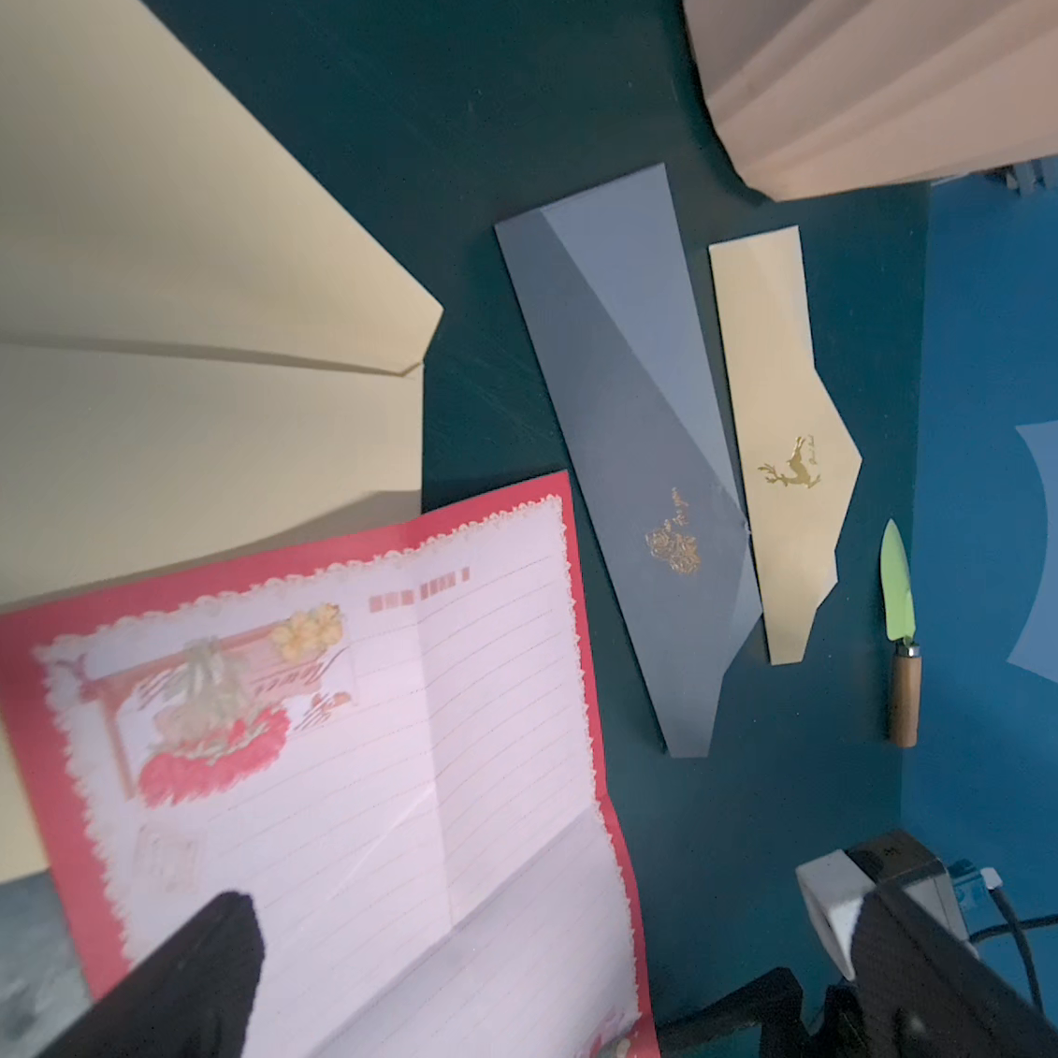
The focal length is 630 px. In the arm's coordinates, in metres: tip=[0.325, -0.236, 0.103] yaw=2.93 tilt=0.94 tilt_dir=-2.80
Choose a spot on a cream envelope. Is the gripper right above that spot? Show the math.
Cream envelope: at (46, 342)
Spot straight below the gripper: (281, 747)
Offset right in the picture ≈ -0.044 m
Offset up in the picture ≈ 0.084 m
Picture right, in the arm's axes = (cos(yaw), sin(yaw)) = (cos(2.93), sin(2.93)) = (-0.978, 0.210)
Picture up, in the arm's axes = (-sin(yaw), cos(yaw)) = (-0.210, -0.978)
Move = offset right × picture right + offset up × picture up = -0.044 × (-0.978, 0.210) + 0.084 × (-0.210, -0.978) = (0.025, -0.091) m
Goal = tip + move = (0.325, -0.236) + (0.025, -0.091) = (0.350, -0.327) m
Length of the move = √(0.025² + (-0.091)²) = 0.094 m
Lined up (within 0.02 m)? 0.094 ≥ 0.02, so no
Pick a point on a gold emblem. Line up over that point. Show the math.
Gold emblem: at (675, 545)
Spot straight below the gripper: (281, 747)
Offset right in the picture ≈ 0.130 m
Offset up in the picture ≈ 0.041 m
Picture right, in the arm's axes = (cos(yaw), sin(yaw)) = (cos(2.93), sin(2.93)) = (-0.978, 0.210)
Picture up, in the arm's axes = (-sin(yaw), cos(yaw)) = (-0.210, -0.978)
Move = offset right × picture right + offset up × picture up = 0.130 × (-0.978, 0.210) + 0.041 × (-0.210, -0.978) = (-0.136, -0.013) m
Goal = tip + move = (0.325, -0.236) + (-0.136, -0.013) = (0.189, -0.249) m
Length of the move = √((-0.136)² + (-0.013)²) = 0.137 m
Lined up before moving (within 0.02 m)? 0.137 ≥ 0.02, so no
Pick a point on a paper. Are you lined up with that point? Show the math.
Paper: at (801, 459)
Spot straight below the gripper: (281, 747)
Offset right in the picture ≈ 0.251 m
Offset up in the picture ≈ 0.076 m
Picture right, in the arm's axes = (cos(yaw), sin(yaw)) = (cos(2.93), sin(2.93)) = (-0.978, 0.210)
Picture up, in the arm's axes = (-sin(yaw), cos(yaw)) = (-0.210, -0.978)
Move = offset right × picture right + offset up × picture up = 0.251 × (-0.978, 0.210) + 0.076 × (-0.210, -0.978) = (-0.261, -0.022) m
Goal = tip + move = (0.325, -0.236) + (-0.261, -0.022) = (0.064, -0.258) m
Length of the move = √((-0.261)² + (-0.022)²) = 0.262 m
Lined up (within 0.02 m)? 0.262 ≥ 0.02, so no
